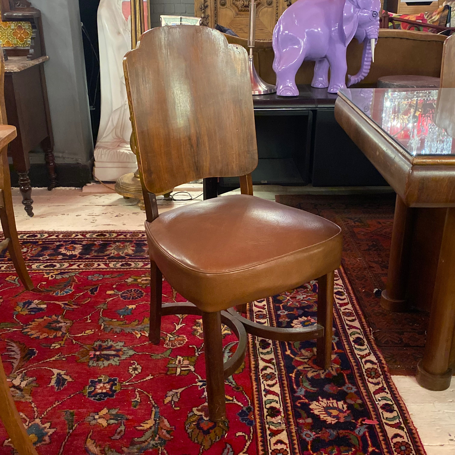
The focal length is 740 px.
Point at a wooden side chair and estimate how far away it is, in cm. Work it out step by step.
Position in the image: (224, 227)
Edges: (164, 27), (224, 418)
Span in pixels = sqrt((224 - 164)^2 + (418 - 27)^2) = 396 px
Real span: about 98.4 cm
Depth = focal length * real span / span in pixels = 740 * 98.4 / 396 = 183.9 cm
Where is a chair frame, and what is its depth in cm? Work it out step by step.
Position in the image: (202, 167)
Edges: (169, 28), (224, 418)
Span in pixels = sqrt((224 - 169)^2 + (418 - 28)^2) = 394 px
Real span: about 101.0 cm
Depth = focal length * real span / span in pixels = 740 * 101.0 / 394 = 189.7 cm
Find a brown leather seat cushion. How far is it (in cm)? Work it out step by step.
Position in the image: (240, 249)
Edges: (150, 252), (340, 246)
Span in pixels = sqrt((340 - 150)^2 + (252 - 246)^2) = 190 px
Real span: about 45.4 cm
Depth = focal length * real span / span in pixels = 740 * 45.4 / 190 = 176.8 cm
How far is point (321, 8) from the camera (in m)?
2.743
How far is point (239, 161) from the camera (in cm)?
199.3
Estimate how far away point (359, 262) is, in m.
2.562
